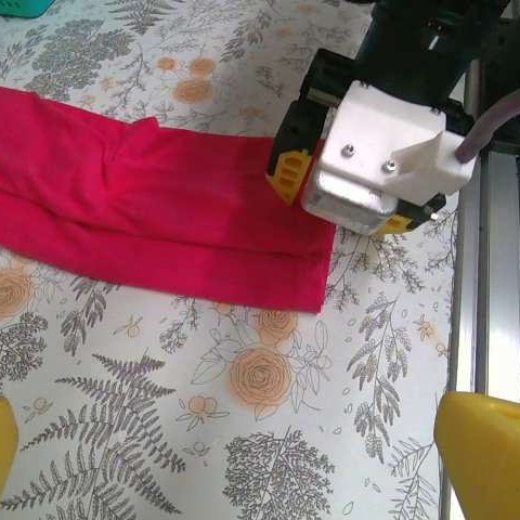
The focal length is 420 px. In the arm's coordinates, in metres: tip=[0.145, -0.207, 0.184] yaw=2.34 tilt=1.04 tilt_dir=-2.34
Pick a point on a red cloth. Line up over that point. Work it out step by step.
Red cloth: at (141, 205)
Spot straight below the gripper: (240, 490)
Offset right in the image ≈ -0.070 m
Offset up in the image ≈ 0.198 m
Image right, in the arm's axes = (cos(yaw), sin(yaw)) = (cos(2.34), sin(2.34)) = (-0.696, 0.718)
Image up, in the arm's axes = (-sin(yaw), cos(yaw)) = (-0.718, -0.696)
Move = offset right × image right + offset up × image up = -0.070 × (-0.696, 0.718) + 0.198 × (-0.718, -0.696) = (-0.093, -0.188) m
Goal = tip + move = (0.145, -0.207) + (-0.093, -0.188) = (0.052, -0.395) m
Length of the move = √((-0.093)² + (-0.188)²) = 0.210 m
Lined up already (within 0.02 m)? 0.210 ≥ 0.02, so no
